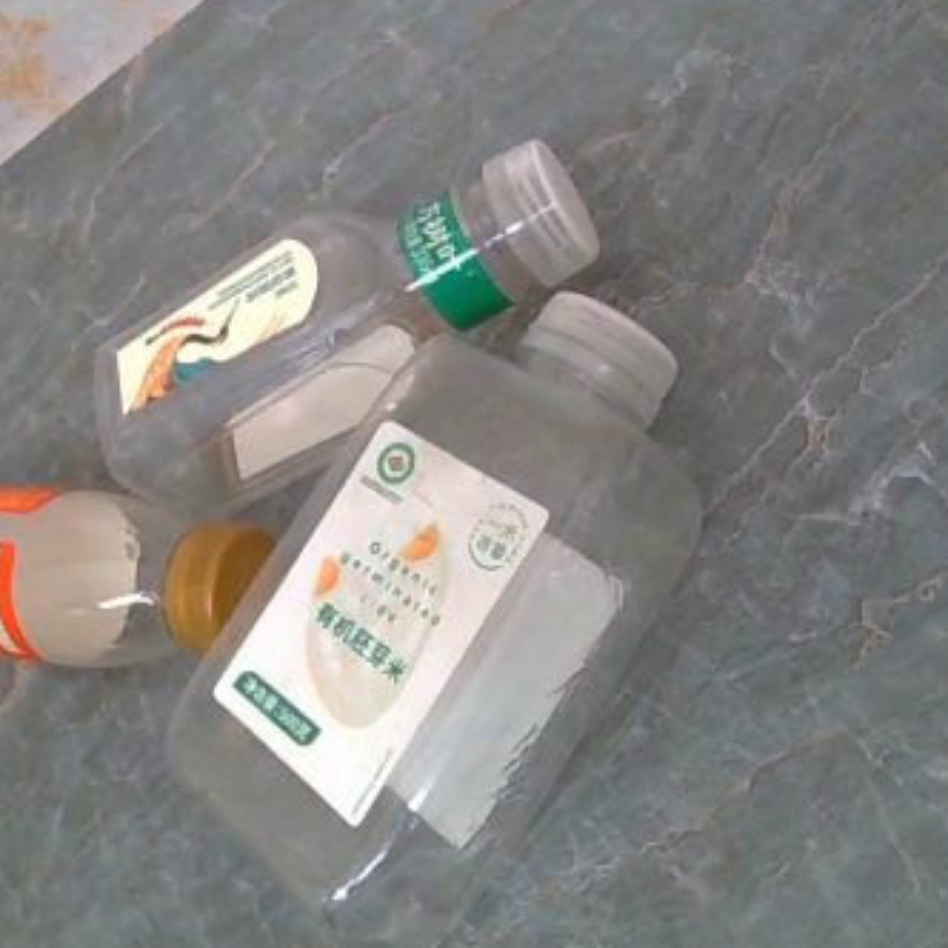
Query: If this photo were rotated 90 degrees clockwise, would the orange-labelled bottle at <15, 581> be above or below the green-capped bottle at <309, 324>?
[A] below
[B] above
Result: [B] above
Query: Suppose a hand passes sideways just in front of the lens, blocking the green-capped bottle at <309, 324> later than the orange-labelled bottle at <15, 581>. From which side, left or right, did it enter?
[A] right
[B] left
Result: [B] left
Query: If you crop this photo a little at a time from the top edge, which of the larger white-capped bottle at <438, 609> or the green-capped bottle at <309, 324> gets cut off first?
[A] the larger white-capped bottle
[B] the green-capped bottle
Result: [B] the green-capped bottle
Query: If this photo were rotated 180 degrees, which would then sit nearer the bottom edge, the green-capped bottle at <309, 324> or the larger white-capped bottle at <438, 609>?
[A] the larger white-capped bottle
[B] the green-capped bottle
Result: [B] the green-capped bottle
